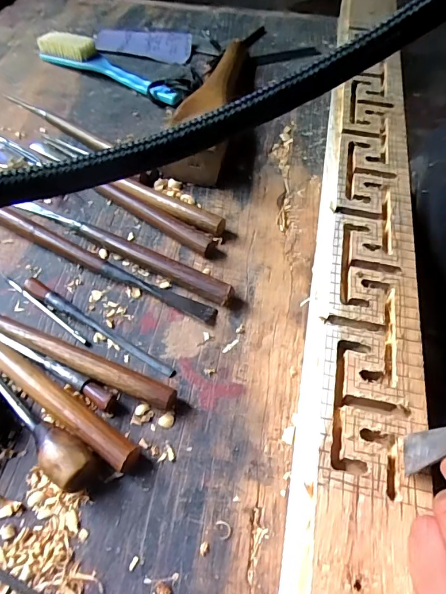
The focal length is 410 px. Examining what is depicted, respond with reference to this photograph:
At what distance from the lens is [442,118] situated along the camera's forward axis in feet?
4.59

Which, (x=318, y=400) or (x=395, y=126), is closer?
(x=318, y=400)

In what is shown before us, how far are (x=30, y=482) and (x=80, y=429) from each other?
0.05 meters

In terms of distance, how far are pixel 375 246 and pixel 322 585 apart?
253 millimetres

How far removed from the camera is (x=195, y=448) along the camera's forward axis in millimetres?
285

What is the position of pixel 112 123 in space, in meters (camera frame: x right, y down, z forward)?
(-0.136, -0.214, 0.499)

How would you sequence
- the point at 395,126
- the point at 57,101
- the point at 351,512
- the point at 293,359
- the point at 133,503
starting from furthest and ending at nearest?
the point at 57,101
the point at 395,126
the point at 293,359
the point at 133,503
the point at 351,512

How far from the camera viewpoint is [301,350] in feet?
1.07

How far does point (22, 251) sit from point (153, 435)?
0.22 metres

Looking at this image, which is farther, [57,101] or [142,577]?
[57,101]

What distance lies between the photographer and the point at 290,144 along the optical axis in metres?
0.48

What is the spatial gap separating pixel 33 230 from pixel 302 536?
333mm

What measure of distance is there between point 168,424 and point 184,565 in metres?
0.09

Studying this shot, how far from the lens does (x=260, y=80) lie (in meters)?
0.57

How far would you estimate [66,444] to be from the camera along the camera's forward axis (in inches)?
10.35

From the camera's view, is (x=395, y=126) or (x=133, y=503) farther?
(x=395, y=126)

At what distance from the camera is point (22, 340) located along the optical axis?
12.64 inches

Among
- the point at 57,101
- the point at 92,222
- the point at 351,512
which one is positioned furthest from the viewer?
the point at 57,101

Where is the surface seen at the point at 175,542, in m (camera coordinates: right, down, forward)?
(-0.030, 0.154, 0.254)

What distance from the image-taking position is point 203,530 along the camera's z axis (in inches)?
10.10

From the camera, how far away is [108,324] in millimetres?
340

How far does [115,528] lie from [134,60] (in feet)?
1.91

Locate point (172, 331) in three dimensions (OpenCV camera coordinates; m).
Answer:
(-0.042, 0.028, 0.337)
